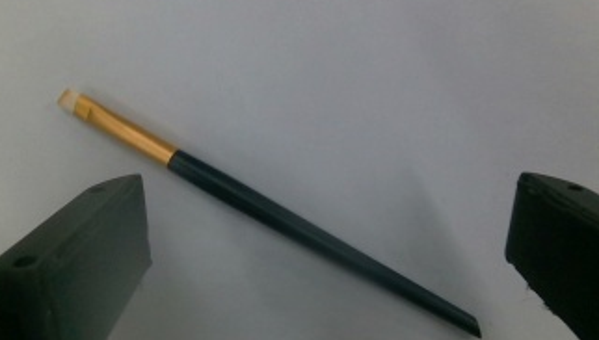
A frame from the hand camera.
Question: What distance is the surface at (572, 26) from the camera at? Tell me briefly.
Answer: 0.138 m or so.

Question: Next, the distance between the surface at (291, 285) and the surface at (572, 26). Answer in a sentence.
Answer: That's roughly 0.128 m.

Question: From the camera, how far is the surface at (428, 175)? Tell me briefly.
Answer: Approximately 0.130 m.

